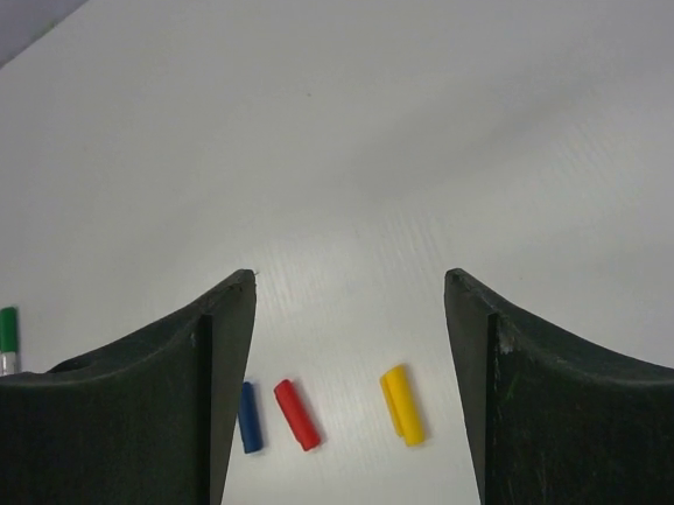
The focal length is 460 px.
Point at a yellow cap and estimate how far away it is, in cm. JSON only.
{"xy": [395, 385], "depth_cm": 25.2}
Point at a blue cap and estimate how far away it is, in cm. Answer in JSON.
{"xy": [247, 408], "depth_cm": 28.6}
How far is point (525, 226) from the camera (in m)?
0.25
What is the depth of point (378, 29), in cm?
31.6
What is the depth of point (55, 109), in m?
0.45
